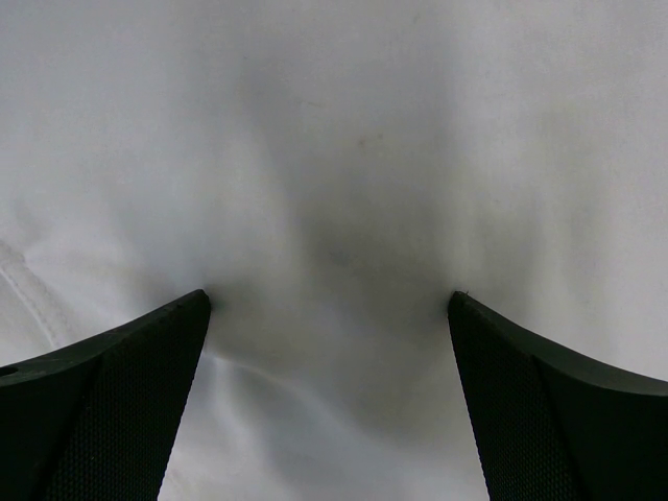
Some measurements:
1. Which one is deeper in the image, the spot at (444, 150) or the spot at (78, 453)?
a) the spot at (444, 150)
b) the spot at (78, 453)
a
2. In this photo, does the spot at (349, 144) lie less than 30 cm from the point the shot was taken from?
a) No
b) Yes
b
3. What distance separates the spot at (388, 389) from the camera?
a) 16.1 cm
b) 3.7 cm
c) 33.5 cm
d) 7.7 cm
a
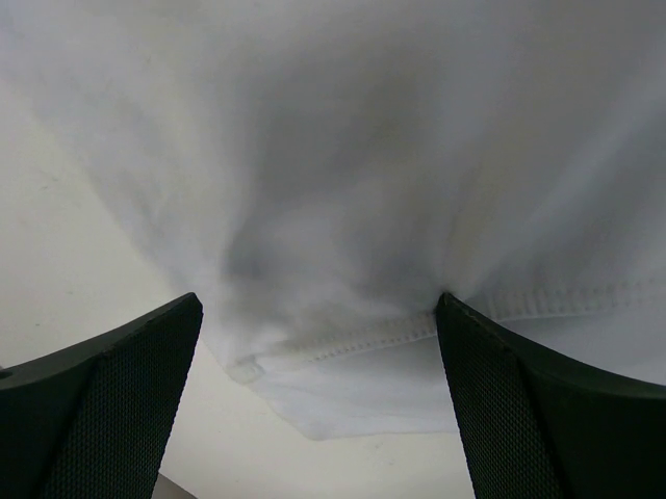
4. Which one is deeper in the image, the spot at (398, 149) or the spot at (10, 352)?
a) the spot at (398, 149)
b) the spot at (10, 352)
b
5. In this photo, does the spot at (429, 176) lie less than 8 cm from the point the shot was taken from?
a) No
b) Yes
a
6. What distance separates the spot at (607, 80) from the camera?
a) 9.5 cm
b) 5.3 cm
a
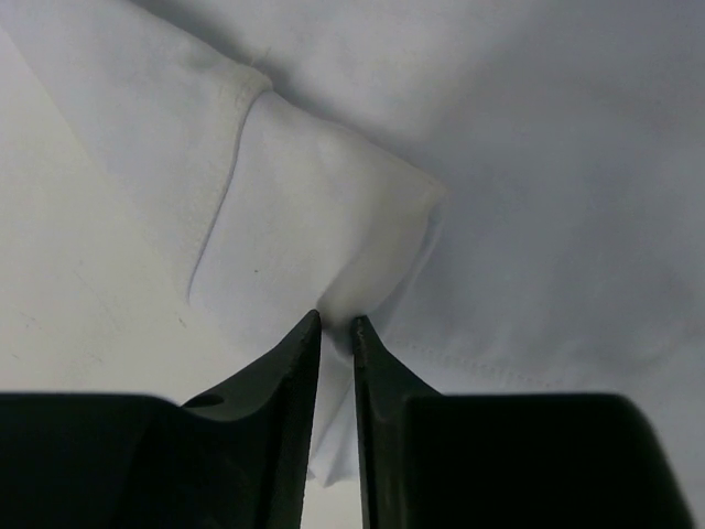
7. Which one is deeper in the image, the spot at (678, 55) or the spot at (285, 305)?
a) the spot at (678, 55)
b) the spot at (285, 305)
b
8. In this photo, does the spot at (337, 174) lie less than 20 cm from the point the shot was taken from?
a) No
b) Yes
b
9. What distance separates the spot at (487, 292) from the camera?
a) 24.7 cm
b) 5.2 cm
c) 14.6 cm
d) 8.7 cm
c
